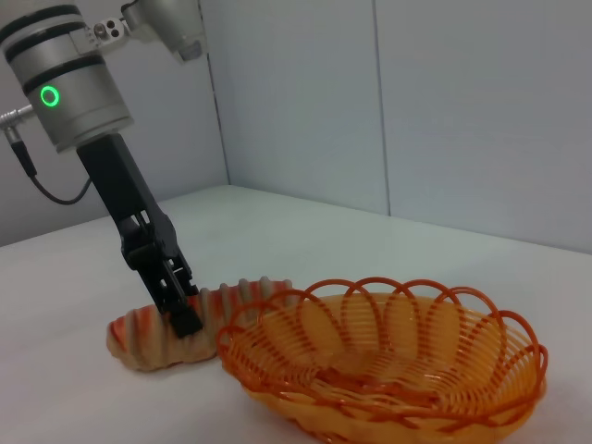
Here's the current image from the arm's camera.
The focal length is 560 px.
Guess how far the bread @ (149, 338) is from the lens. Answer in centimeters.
I'd say 39.7 centimeters.

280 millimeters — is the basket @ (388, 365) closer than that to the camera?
no

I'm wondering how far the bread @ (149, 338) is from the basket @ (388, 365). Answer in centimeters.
About 16.8 centimeters, straight-line.

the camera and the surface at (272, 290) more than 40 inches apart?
no

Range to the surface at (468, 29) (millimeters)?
Maybe 536 millimeters.

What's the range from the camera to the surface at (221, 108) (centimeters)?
About 97.1 centimeters from the camera.

